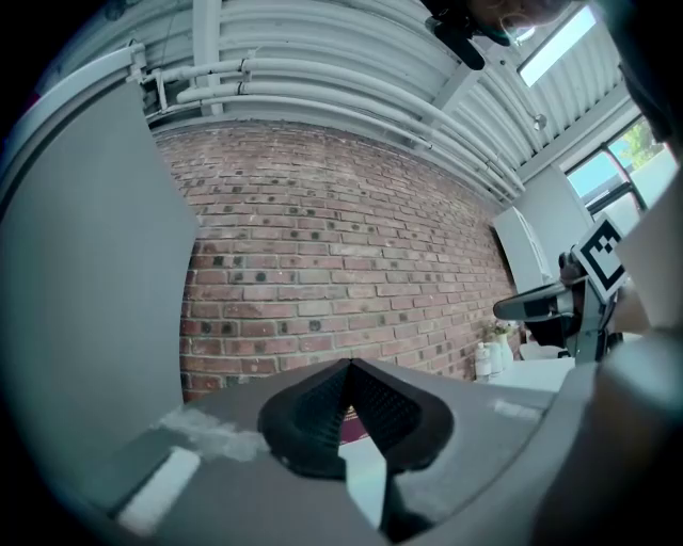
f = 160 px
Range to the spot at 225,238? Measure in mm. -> 519 mm.
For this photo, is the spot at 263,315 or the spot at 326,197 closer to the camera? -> The nearer one is the spot at 263,315.
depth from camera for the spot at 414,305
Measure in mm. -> That's 669 mm.
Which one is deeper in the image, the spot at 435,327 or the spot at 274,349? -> The spot at 435,327.
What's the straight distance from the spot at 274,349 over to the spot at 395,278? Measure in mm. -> roughly 541 mm
